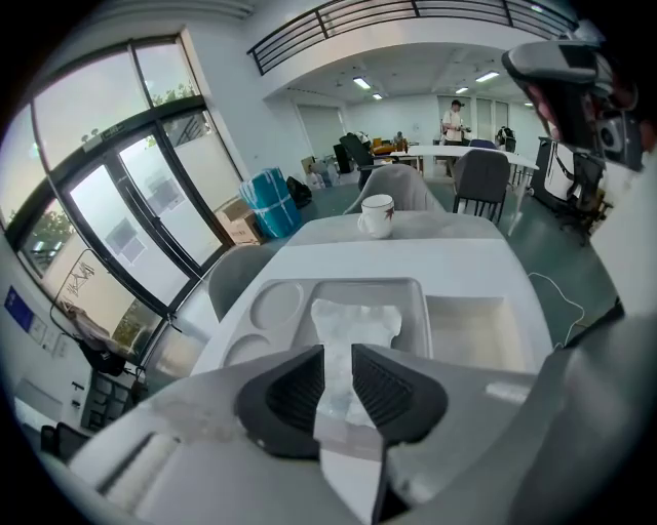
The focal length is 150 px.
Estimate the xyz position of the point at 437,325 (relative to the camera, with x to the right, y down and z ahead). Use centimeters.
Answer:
(15.1, 8.6, 19.4)

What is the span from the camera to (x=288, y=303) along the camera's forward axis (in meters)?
0.21

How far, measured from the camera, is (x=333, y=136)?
170.76 inches

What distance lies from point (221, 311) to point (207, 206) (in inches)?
96.94

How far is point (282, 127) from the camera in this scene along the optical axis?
2.58 metres

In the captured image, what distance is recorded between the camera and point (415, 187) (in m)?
0.65

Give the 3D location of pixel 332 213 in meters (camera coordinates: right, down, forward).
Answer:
(-0.037, -0.839, 2.346)

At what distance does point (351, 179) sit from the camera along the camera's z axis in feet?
12.47

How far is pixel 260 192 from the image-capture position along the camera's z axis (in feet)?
5.34

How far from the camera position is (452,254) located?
27.6 cm

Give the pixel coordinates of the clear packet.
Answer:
[355,322]

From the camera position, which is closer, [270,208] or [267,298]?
[267,298]

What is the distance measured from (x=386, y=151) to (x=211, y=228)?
6518mm

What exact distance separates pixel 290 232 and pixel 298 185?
3.326ft

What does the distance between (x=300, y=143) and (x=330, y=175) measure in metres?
1.11

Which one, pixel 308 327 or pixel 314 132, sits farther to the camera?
pixel 314 132

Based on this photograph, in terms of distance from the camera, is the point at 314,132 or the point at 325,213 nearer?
the point at 325,213

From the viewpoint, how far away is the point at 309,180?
333.0 centimetres
